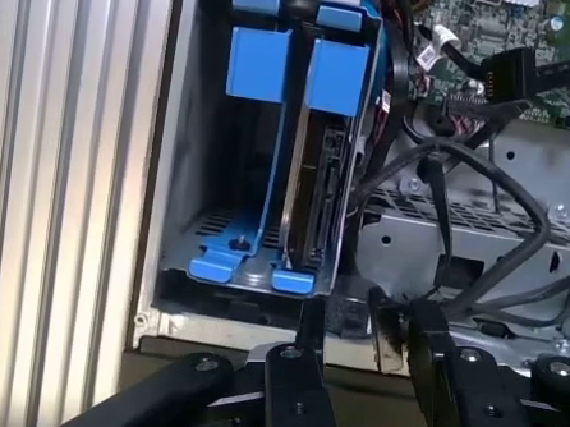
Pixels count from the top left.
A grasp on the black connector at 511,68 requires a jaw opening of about 14 mm.
